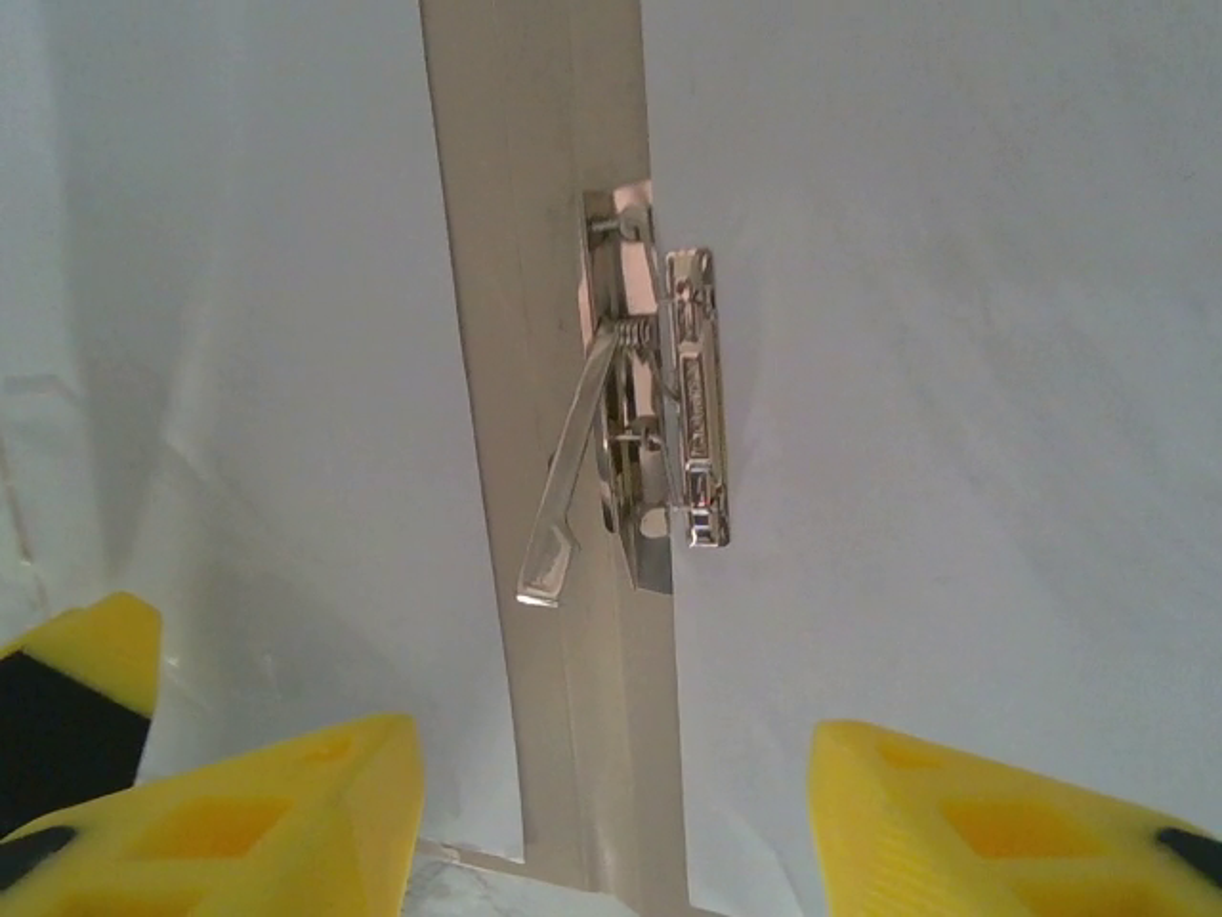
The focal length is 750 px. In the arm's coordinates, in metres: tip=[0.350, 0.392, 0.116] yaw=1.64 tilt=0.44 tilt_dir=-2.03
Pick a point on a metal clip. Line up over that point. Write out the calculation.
Metal clip: at (673, 409)
Going straight down, the gripper lands at: (770, 536)
Offset right in the picture ≈ -0.024 m
Offset up in the picture ≈ 0.030 m
Picture right, in the arm's axes = (cos(yaw), sin(yaw)) = (cos(1.64), sin(1.64)) = (-0.069, 0.998)
Picture up, in the arm's axes = (-sin(yaw), cos(yaw)) = (-0.998, -0.069)
Move = offset right * picture right + offset up * picture up = -0.024 * (-0.069, 0.998) + 0.030 * (-0.998, -0.069) = (-0.028, -0.026) m
Goal = tip + move = (0.350, 0.392) + (-0.028, -0.026) = (0.322, 0.366) m
Length of the move = sqrt((-0.028)^2 + (-0.026)^2) = 0.038 m
Lined up already (within 0.02 m)? 0.038 >= 0.02, so no
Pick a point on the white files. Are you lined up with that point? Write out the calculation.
White files: at (919, 289)
Going straight down, the gripper lands at: (770, 536)
Offset right in the picture ≈ 0.029 m
Offset up in the picture ≈ 0.057 m
Picture right, in the arm's axes = (cos(yaw), sin(yaw)) = (cos(1.64), sin(1.64)) = (-0.069, 0.998)
Picture up, in the arm's axes = (-sin(yaw), cos(yaw)) = (-0.998, -0.069)
Move = offset right * picture right + offset up * picture up = 0.029 * (-0.069, 0.998) + 0.057 * (-0.998, -0.069) = (-0.059, 0.025) m
Goal = tip + move = (0.350, 0.392) + (-0.059, 0.025) = (0.291, 0.417) m
Length of the move = sqrt((-0.059)^2 + 0.025^2) = 0.064 m
Lined up (within 0.02 m)? 0.064 >= 0.02, so no
